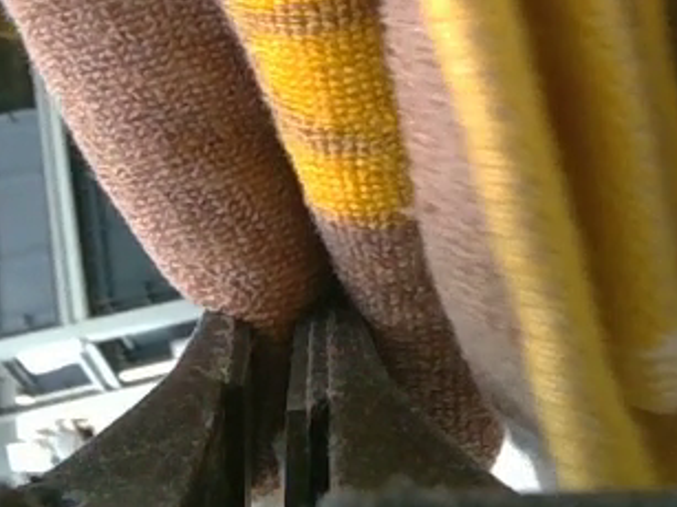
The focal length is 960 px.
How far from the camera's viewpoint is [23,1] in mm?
120

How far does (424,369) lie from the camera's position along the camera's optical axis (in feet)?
0.408

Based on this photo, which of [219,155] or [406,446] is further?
[219,155]

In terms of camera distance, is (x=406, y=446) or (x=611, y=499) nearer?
(x=611, y=499)

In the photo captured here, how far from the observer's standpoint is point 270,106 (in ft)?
0.376

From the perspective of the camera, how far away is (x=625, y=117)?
77 mm

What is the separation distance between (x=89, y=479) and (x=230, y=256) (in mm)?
55

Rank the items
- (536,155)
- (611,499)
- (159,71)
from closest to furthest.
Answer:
(611,499)
(536,155)
(159,71)

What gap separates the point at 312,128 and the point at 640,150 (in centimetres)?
4.1

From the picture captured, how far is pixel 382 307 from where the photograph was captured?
0.402 ft

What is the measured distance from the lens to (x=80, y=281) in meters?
2.204

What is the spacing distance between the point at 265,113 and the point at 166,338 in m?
2.204

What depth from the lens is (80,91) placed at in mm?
124

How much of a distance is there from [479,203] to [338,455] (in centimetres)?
2.5

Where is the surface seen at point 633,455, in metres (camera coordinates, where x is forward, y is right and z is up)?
(0.088, 0.027, -0.018)

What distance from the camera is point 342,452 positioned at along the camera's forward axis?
0.274 ft

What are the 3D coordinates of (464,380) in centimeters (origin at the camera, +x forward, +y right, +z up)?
(12.2, 1.6, -1.6)

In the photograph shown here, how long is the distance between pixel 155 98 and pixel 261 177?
0.017 meters

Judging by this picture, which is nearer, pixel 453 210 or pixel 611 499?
pixel 611 499

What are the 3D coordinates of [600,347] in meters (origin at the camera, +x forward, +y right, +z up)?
(0.085, 0.023, -0.008)

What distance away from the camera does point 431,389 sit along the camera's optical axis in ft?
0.412

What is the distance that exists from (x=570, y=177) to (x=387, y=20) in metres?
0.025

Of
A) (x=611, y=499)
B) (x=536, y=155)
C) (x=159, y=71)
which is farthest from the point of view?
(x=159, y=71)
